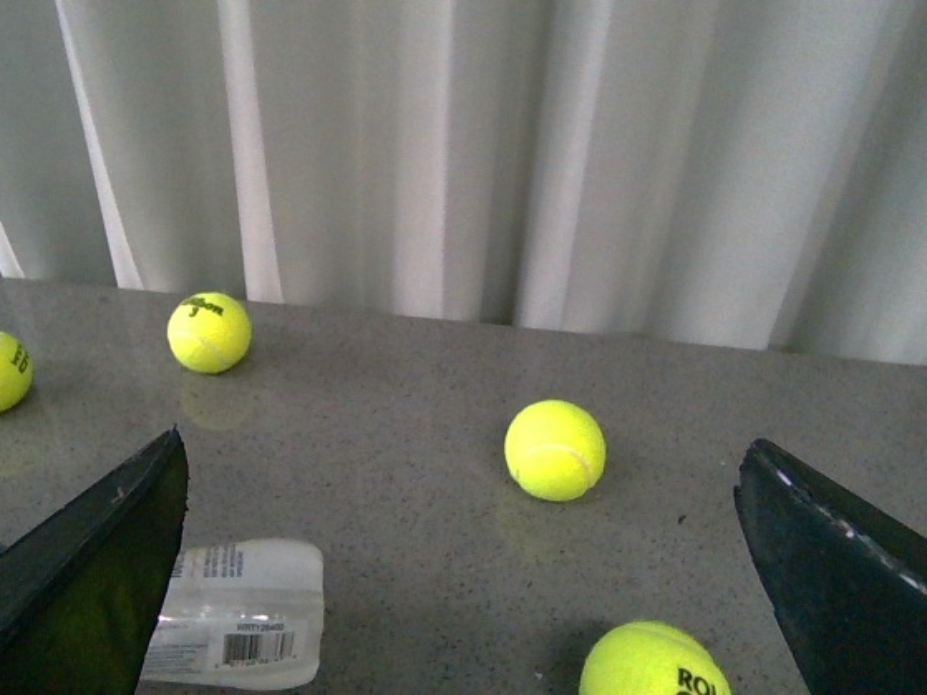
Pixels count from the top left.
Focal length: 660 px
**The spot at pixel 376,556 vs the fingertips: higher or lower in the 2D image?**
lower

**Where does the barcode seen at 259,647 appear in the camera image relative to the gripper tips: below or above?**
below

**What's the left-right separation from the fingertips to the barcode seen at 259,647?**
left: 3 in

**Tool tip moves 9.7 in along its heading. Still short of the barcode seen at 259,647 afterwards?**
no

